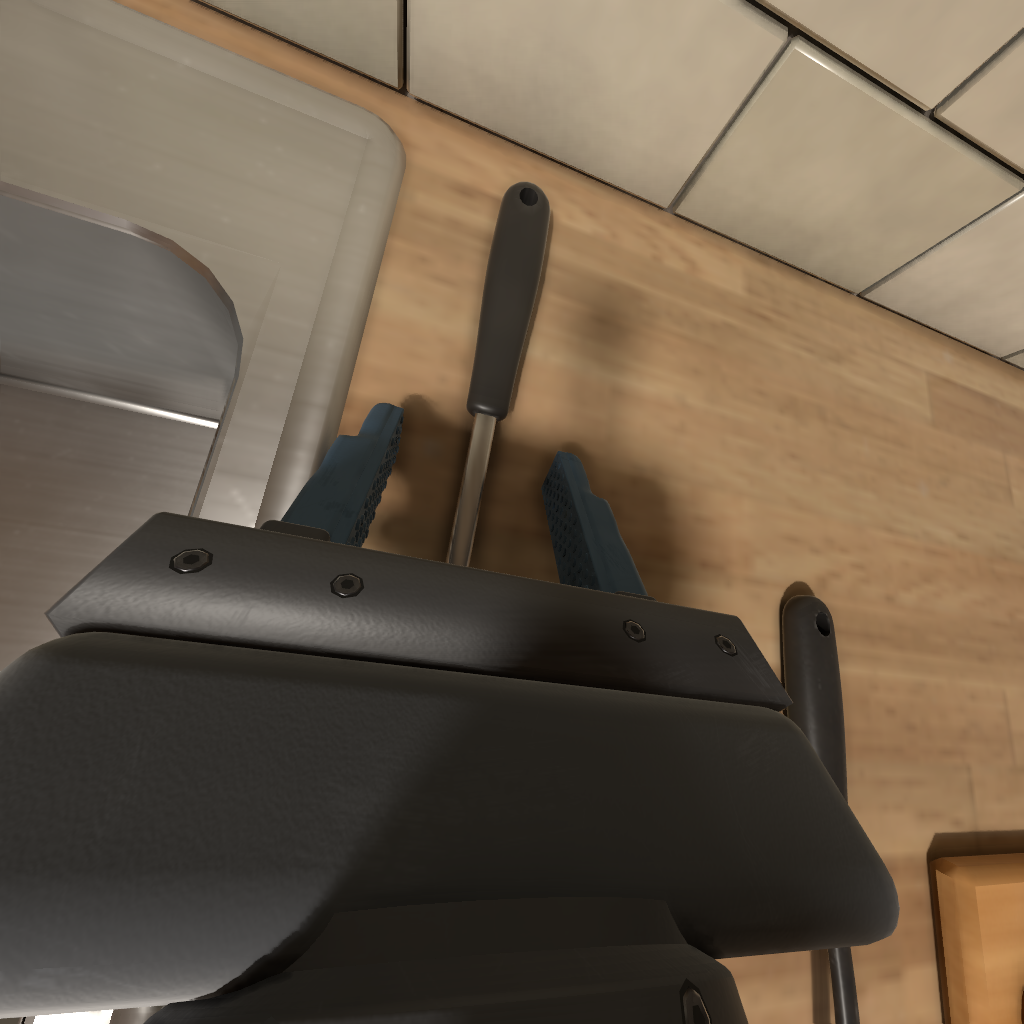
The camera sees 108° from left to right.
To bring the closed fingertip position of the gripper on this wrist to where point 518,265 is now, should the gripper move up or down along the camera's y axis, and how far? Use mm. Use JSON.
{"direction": "up", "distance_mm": 85}

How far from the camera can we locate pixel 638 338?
19.7cm

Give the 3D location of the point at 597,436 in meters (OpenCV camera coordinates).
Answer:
(0.041, -0.036, 0.179)

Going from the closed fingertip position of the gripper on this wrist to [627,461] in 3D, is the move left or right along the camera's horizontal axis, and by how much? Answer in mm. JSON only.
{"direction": "right", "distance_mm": 70}

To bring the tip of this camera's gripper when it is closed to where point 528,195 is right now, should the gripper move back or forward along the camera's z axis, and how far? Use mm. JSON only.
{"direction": "forward", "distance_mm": 29}

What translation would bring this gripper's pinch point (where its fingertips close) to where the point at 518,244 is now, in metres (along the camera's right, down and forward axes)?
(0.016, -0.096, 0.017)

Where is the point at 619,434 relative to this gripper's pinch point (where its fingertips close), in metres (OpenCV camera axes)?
(0.067, -0.014, 0.033)

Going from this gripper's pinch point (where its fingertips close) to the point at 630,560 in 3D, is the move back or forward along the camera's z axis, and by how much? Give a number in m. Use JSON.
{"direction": "back", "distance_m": 0.043}

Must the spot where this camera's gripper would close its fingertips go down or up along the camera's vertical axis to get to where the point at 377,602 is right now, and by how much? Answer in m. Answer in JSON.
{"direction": "down", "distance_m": 0.038}

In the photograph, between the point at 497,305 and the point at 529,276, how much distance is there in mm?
22

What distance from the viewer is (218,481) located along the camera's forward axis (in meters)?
0.13

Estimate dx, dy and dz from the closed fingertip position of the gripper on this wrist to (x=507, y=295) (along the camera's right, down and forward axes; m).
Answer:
(0.012, -0.070, 0.011)

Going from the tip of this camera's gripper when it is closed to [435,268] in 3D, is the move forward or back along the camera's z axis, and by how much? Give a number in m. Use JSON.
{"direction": "forward", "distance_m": 0.021}

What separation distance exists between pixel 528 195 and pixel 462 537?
169mm

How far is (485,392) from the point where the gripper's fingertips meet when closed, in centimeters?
2.5

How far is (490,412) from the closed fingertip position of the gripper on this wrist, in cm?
1.7

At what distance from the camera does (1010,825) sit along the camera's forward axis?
0.21m

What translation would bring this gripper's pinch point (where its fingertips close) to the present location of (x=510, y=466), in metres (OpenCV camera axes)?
(0.013, 0.004, 0.014)

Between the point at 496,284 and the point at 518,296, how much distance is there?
11mm

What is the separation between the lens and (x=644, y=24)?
0.15 meters
